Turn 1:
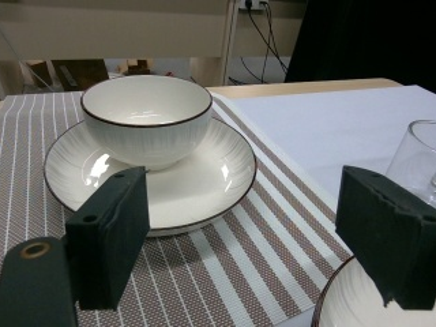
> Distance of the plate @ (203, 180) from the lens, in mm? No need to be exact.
283
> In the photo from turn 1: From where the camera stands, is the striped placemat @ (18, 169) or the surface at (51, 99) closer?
striped placemat @ (18, 169)
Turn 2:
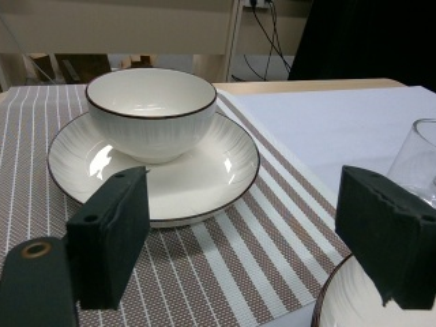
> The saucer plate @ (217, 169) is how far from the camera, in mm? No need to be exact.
289
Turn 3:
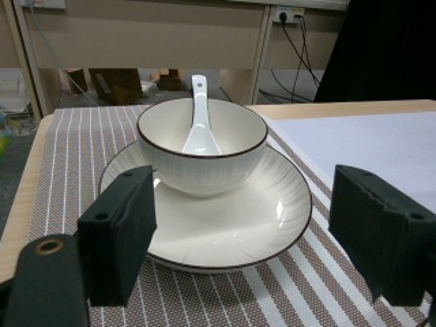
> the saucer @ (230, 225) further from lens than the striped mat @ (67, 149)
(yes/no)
No.
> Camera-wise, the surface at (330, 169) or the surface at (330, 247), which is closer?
surface at (330, 247)
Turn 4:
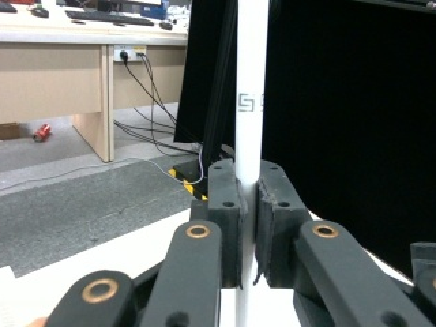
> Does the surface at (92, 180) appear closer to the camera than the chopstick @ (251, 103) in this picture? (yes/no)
No.
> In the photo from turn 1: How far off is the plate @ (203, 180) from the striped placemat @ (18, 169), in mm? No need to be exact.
177
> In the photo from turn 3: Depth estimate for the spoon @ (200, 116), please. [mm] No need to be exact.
296
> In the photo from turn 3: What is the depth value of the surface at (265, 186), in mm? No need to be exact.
297
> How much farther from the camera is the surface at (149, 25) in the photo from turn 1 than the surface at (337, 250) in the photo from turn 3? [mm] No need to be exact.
1263
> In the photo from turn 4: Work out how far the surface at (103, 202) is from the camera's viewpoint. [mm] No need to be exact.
1460
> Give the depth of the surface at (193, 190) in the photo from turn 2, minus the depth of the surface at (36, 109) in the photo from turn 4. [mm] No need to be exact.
-1121
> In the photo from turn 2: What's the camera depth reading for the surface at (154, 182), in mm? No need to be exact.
264
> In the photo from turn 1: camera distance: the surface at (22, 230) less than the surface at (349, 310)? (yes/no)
No.
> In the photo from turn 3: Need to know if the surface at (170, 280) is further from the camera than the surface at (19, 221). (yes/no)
No.
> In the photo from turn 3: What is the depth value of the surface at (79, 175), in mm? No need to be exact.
303
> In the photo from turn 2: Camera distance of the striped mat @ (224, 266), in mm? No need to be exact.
213
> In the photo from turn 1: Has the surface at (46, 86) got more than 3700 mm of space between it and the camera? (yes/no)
No.
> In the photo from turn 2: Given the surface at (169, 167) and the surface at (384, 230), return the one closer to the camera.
surface at (384, 230)
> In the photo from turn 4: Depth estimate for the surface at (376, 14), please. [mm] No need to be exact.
970
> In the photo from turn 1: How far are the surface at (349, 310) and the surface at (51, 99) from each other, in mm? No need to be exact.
456
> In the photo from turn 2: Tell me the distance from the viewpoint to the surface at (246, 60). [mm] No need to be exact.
2493
